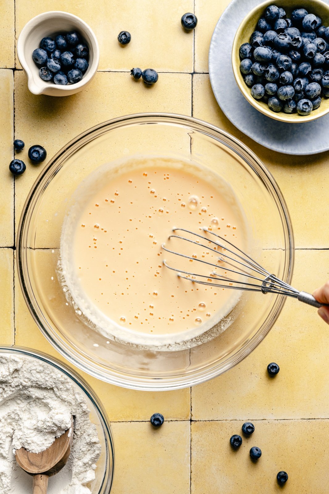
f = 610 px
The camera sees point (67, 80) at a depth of 51.4 cm.
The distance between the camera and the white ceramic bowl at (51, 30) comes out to 51.7 cm.
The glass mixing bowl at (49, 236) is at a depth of 51.3 cm.
